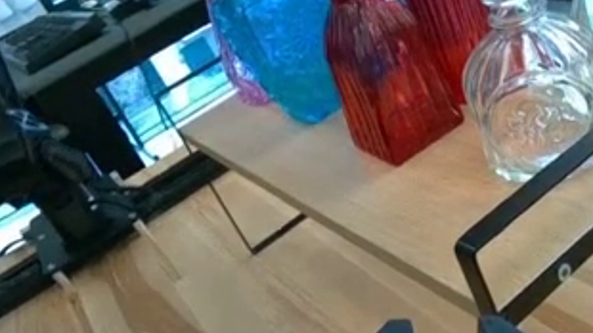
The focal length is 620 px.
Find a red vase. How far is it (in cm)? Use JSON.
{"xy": [400, 110], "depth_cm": 33.9}
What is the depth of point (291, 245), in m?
0.612
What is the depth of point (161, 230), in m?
0.743
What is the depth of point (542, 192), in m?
0.225
